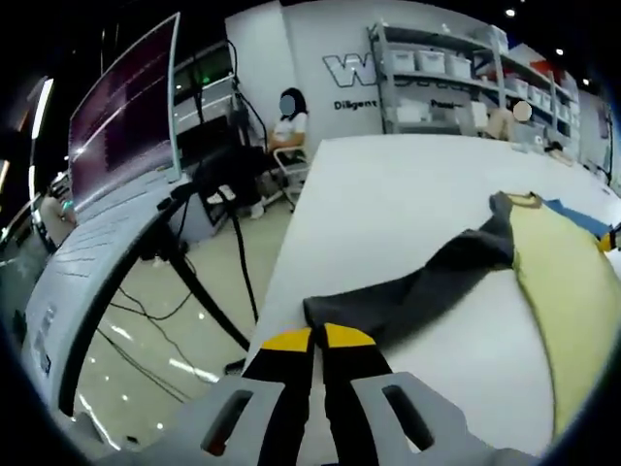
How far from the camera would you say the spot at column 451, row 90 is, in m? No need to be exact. 1.8 metres
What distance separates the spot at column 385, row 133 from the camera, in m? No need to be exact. 2.3 metres
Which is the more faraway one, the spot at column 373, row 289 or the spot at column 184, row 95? the spot at column 184, row 95
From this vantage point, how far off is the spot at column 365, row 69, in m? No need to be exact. 1.8 metres
